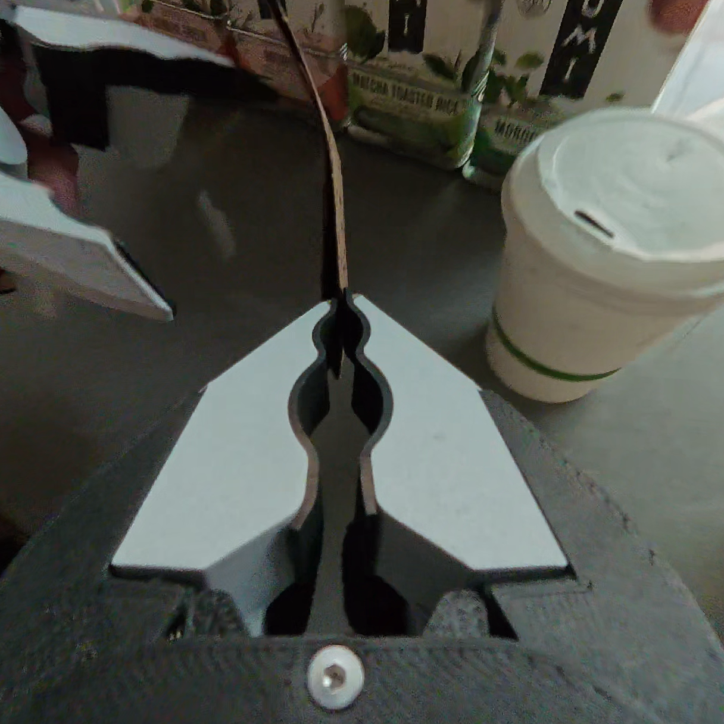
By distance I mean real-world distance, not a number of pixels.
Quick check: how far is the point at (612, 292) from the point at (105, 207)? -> roughly 32.4 centimeters
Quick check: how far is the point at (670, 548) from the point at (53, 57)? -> roughly 32.2 centimeters
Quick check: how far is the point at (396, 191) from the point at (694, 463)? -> roughly 23.3 centimeters
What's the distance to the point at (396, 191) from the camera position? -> Its depth is about 33.0 centimeters.
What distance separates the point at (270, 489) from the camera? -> Around 7.4 centimeters.
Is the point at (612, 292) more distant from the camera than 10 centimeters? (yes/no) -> Yes.
